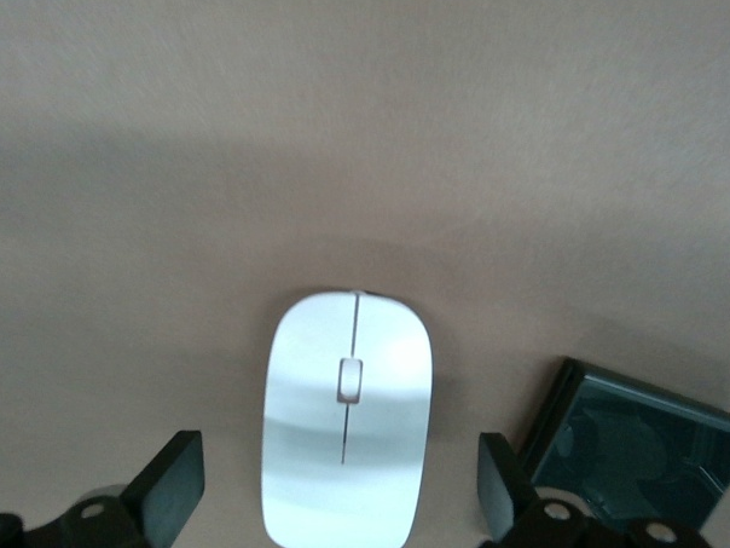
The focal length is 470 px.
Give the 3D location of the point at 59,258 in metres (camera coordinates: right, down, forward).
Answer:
(-0.111, -0.006, 0.170)

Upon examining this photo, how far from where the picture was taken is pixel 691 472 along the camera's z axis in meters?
0.173

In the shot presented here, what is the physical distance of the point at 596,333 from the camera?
0.563 feet

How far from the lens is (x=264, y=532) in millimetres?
197

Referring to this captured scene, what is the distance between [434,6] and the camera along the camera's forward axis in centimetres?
14.8

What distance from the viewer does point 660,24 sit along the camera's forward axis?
0.148 m

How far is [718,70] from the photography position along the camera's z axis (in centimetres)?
15.0

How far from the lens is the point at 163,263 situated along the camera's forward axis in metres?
0.169

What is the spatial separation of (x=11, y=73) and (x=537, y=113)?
17.4cm

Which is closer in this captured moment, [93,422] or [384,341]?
[384,341]

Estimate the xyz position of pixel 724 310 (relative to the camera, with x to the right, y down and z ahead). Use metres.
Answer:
(0.132, 0.013, 0.169)

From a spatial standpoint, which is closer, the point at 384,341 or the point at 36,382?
the point at 384,341

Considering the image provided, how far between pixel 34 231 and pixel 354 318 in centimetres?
12.0

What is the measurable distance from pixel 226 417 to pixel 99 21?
5.71 inches

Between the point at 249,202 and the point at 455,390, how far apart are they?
4.05 inches

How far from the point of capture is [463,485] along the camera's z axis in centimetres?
18.8

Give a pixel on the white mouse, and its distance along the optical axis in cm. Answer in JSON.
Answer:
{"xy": [346, 428], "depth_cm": 15.6}

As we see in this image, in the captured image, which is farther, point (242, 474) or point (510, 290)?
point (242, 474)
